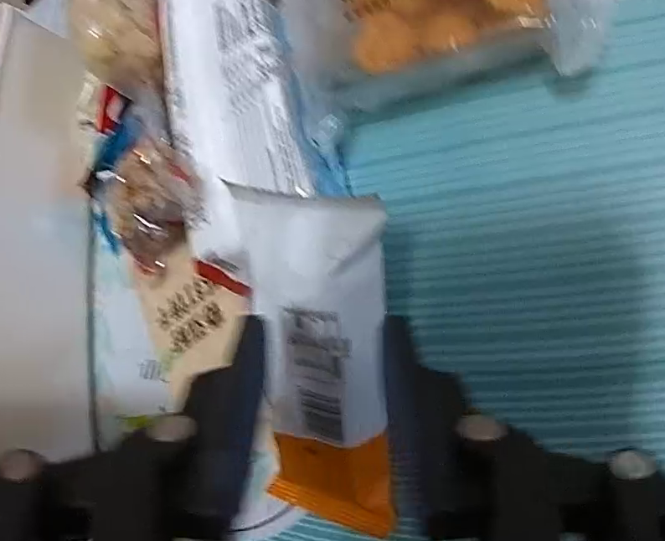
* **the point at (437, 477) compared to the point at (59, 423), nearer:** the point at (437, 477)
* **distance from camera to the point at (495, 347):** 164 mm
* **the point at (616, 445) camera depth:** 139 mm
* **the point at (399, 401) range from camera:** 98 mm
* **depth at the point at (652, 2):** 133 mm
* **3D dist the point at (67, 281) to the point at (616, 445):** 278 mm
